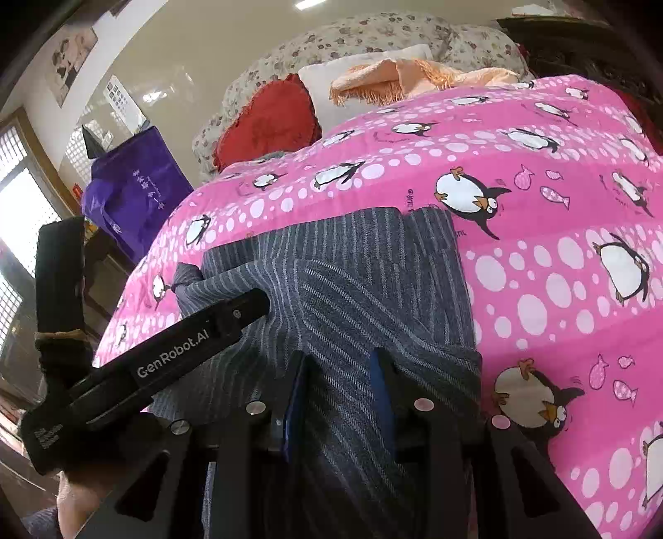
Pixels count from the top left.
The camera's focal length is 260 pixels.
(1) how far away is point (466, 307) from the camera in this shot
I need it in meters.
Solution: 0.127m
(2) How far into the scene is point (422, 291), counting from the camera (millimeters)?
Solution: 141mm
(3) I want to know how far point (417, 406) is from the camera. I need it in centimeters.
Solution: 8.0cm
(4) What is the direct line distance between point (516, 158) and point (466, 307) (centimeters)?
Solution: 13.4cm
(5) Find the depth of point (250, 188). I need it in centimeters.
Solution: 31.0cm
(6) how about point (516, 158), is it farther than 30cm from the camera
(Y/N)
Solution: N
